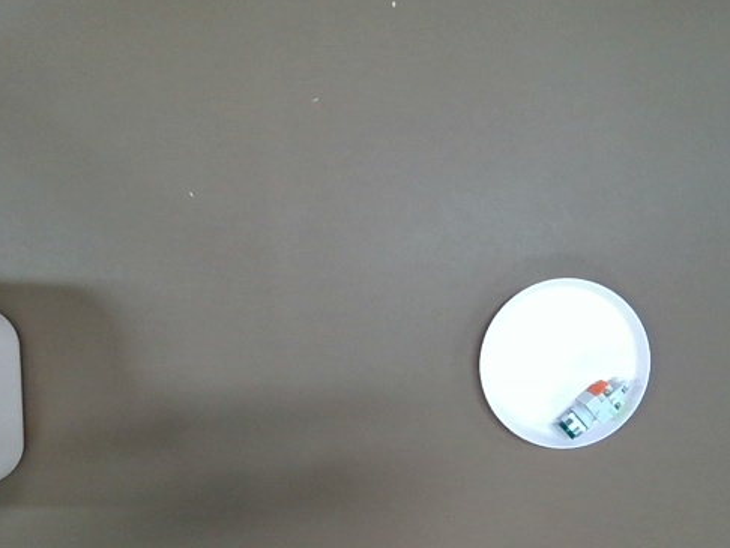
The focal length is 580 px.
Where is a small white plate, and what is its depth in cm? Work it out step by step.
Pixel: (567, 334)
Endpoints: (479, 363), (649, 363)
Span in the image = 649 - 479 = 170 px
True span: about 18.5 cm
Distance from the camera = focal length * true span / span in the image = 580 * 18.5 / 170 = 63.1 cm
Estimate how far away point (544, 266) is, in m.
0.633
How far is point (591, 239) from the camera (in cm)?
63.0
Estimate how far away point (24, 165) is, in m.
0.626
